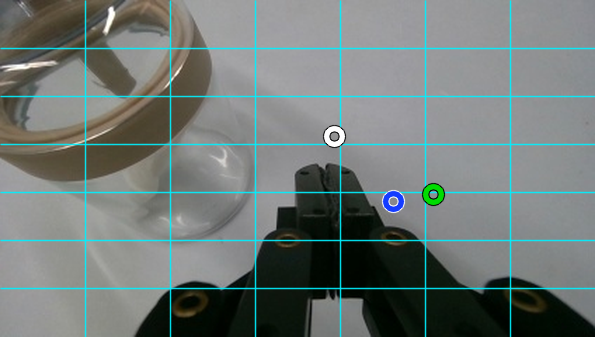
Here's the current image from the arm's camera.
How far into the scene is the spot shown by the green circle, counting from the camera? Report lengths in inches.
approximately 6.4 inches
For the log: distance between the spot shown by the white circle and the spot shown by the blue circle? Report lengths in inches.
approximately 2.1 inches
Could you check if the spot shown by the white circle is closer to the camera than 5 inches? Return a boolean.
false
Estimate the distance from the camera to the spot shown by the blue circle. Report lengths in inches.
approximately 6.4 inches
